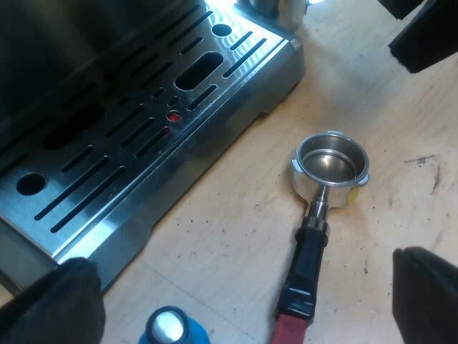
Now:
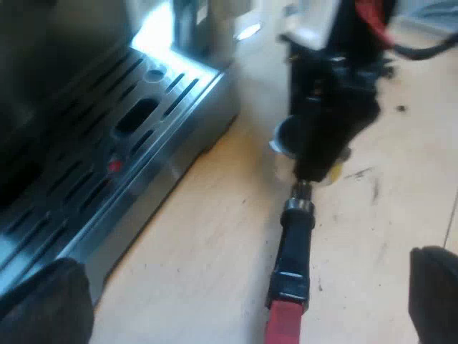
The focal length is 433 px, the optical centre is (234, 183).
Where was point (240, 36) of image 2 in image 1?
[311, 1]
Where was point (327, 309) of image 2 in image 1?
[370, 292]
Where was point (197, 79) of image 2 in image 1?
[265, 39]
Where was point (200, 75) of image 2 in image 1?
[268, 36]
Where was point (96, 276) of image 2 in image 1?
[145, 224]
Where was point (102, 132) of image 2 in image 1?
[165, 82]
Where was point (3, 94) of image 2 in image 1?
[74, 30]
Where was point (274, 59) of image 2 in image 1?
[345, 29]
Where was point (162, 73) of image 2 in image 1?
[230, 28]
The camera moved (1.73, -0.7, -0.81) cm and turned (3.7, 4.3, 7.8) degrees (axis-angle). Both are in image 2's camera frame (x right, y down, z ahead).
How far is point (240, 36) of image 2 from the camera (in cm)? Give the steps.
Match in image 1: (311, 1)
Lens distortion: small
Corrected for the turn = (311, 1) rotated by (-3.7, -4.3, -7.8) degrees = (254, 28)
Shift in x = 254 - 240 = 14 px
Pixels from centre = 254 - 234 = 20 px
Depth = (focal length * move right - pixels from centre * move ahead) / shift = (433 * 1.73 - 20 * (-0.81)) / 14 = (749.09 - (-16.2)) / 14 = 765.29 / 14 = 54.7 cm
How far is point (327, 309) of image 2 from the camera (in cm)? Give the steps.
Match in image 1: (370, 292)
Lens distortion: small
Corrected for the turn = (370, 292) rotated by (-3.7, -4.3, -7.8) degrees = (352, 302)
Shift in x = 352 - 327 = 25 px
Pixels from centre = 352 - 234 = 118 px
Depth = (focal length * move right - pixels from centre * move ahead) / shift = (433 * 1.73 - 118 * (-0.81)) / 25 = (749.09 - (-95.58)) / 25 = 844.67 / 25 = 33.8 cm
